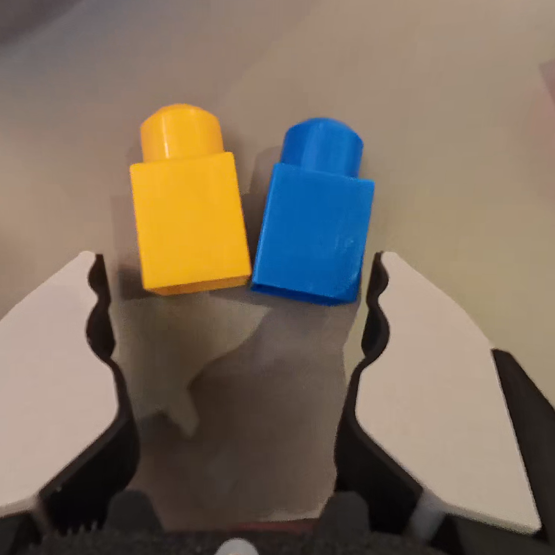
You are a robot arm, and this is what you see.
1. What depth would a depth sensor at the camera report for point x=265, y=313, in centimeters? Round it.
15 centimetres
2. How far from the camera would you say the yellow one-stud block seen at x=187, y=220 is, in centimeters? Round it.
12 centimetres
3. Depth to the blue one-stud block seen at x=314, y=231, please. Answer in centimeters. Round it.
12 centimetres
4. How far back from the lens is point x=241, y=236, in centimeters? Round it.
12 centimetres
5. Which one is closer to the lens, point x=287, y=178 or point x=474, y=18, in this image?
point x=287, y=178
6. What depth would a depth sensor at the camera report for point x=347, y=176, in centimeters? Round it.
13 centimetres
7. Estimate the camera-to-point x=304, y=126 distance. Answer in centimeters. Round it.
13 centimetres
